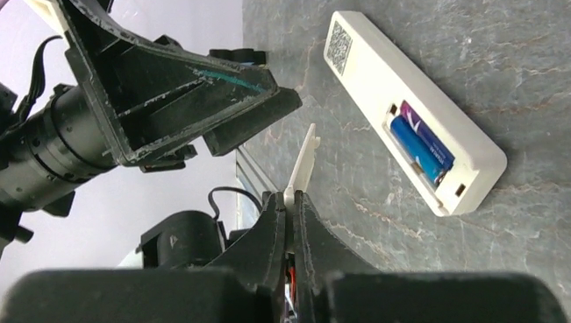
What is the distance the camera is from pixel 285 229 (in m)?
0.105

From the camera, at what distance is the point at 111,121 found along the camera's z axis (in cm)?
19.5

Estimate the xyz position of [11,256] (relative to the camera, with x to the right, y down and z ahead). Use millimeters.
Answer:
(-442, 155, 620)

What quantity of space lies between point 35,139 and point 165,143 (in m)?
0.103

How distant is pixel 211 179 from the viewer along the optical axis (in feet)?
2.299

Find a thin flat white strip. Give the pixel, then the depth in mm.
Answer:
(303,157), 171 mm

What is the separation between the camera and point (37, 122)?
0.784ft

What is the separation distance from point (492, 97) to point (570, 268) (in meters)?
0.072

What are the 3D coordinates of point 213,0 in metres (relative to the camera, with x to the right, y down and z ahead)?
(-0.111, -0.251, 0.587)

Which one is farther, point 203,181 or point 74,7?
point 203,181

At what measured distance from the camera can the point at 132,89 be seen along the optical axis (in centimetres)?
20.7

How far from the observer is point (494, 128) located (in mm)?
159

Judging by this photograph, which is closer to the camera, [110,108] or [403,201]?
[110,108]

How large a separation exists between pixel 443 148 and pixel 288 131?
0.264m

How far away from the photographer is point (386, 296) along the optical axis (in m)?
0.032

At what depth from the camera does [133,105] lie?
206mm

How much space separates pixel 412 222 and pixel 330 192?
113mm

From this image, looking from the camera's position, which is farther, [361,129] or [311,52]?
[311,52]
